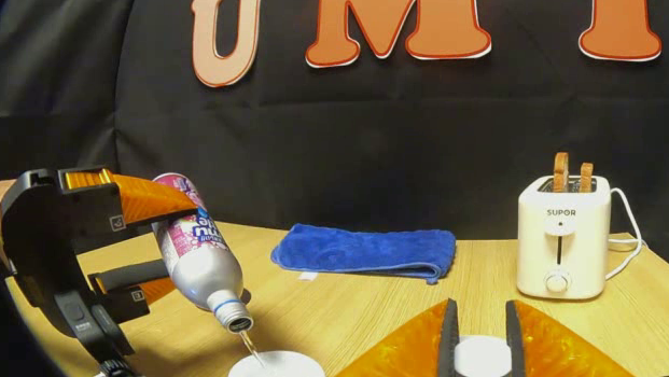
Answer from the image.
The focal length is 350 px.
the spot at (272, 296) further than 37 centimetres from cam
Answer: yes
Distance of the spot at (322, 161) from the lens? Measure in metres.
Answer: 0.731 metres
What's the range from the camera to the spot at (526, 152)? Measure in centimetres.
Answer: 52.7 centimetres
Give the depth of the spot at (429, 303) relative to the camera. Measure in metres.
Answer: 0.456 metres
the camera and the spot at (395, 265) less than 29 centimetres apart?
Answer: no
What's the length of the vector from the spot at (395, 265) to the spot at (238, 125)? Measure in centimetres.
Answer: 51.8 centimetres
